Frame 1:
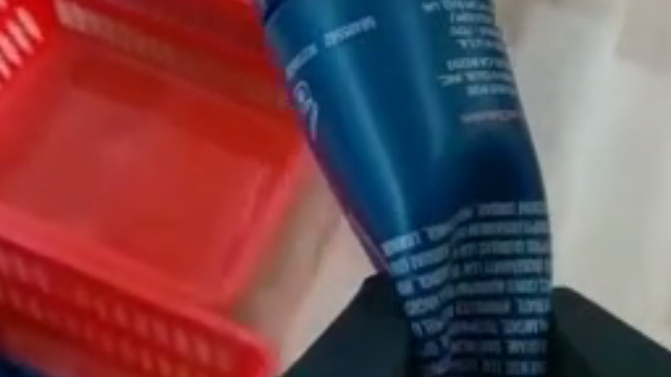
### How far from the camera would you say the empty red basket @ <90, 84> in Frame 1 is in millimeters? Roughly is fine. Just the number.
354

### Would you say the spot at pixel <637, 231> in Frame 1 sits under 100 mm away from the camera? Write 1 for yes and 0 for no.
0

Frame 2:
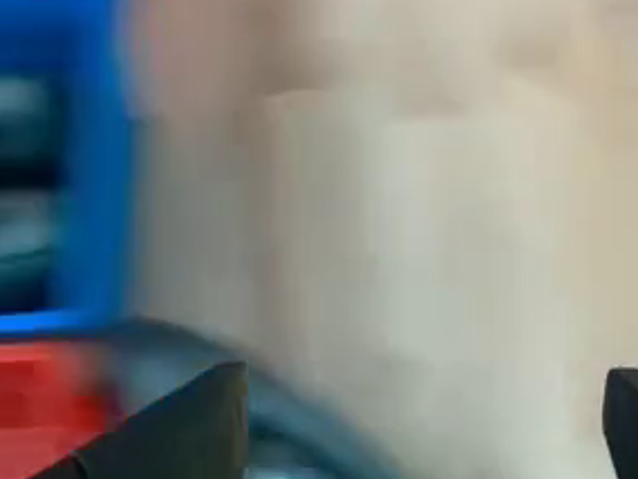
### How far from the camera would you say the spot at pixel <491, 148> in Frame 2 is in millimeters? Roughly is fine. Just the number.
246

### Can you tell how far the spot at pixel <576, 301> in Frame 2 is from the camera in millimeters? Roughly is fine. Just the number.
223

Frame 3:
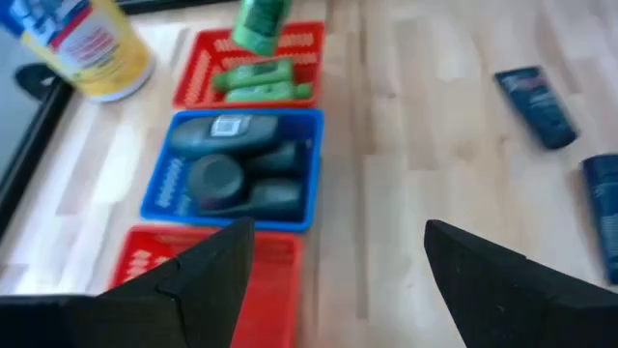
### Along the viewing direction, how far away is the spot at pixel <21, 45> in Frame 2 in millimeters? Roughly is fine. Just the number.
248

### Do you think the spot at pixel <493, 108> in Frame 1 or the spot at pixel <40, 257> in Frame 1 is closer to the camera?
spot at pixel <493, 108> in Frame 1

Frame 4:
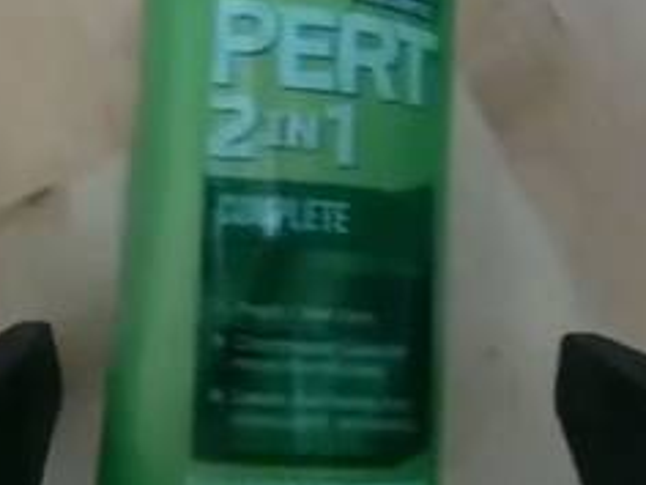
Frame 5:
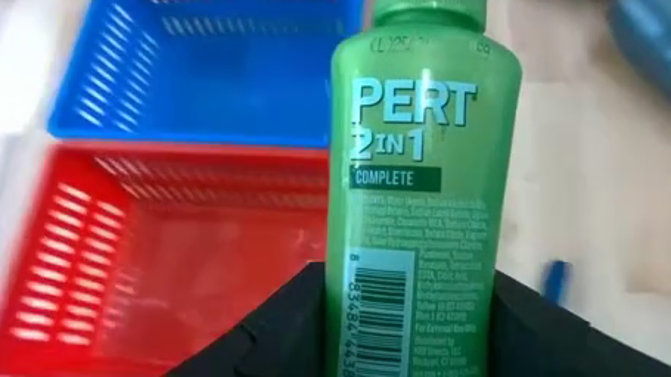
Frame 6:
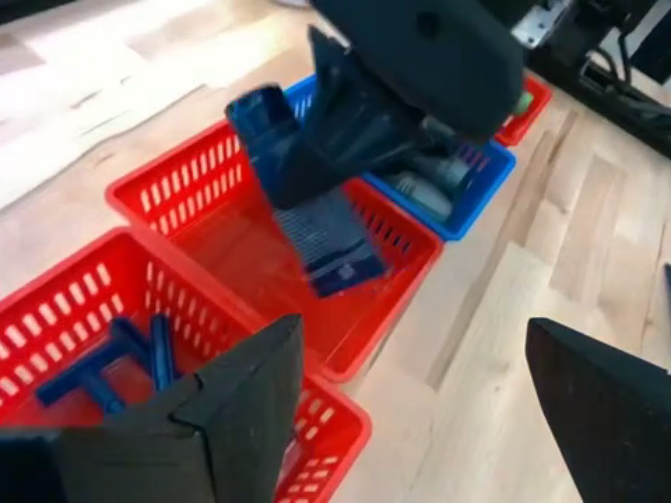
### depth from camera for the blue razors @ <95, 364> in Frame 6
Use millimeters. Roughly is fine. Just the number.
230

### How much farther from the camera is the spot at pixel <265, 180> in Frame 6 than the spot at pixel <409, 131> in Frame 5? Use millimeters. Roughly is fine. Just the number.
118

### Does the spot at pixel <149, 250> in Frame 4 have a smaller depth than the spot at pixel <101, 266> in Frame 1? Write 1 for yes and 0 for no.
1

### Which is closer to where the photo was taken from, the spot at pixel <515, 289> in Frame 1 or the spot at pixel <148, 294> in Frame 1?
spot at pixel <515, 289> in Frame 1

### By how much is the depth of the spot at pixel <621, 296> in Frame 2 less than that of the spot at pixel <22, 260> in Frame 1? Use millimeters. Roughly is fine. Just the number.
47

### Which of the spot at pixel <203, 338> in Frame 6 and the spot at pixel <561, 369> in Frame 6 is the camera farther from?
spot at pixel <203, 338> in Frame 6

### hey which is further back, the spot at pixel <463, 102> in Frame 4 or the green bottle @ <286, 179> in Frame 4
spot at pixel <463, 102> in Frame 4

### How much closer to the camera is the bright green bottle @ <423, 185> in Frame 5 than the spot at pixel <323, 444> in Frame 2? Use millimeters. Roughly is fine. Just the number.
123

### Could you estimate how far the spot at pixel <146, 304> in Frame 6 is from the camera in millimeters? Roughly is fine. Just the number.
252

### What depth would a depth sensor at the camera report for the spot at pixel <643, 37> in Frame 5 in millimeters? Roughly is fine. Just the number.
243

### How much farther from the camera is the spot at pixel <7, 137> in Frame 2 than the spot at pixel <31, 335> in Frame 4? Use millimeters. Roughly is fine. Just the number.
131

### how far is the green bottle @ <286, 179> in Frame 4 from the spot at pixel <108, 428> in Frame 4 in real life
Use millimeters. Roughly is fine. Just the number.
30

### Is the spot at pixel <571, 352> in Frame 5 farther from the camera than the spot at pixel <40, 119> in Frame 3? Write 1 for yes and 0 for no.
0

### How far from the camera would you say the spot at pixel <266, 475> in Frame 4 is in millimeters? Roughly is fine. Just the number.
80

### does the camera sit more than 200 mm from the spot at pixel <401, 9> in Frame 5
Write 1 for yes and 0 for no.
0

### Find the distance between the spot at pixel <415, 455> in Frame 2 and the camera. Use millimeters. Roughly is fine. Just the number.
215

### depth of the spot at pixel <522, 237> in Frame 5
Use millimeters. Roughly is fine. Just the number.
244

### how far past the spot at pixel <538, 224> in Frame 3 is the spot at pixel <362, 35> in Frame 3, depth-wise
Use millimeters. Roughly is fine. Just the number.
133

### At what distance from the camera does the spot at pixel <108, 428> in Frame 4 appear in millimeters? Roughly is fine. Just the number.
85

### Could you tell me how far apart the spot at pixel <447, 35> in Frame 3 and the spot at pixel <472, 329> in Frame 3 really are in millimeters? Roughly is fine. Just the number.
383

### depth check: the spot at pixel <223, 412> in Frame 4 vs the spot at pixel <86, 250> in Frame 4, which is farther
spot at pixel <86, 250> in Frame 4

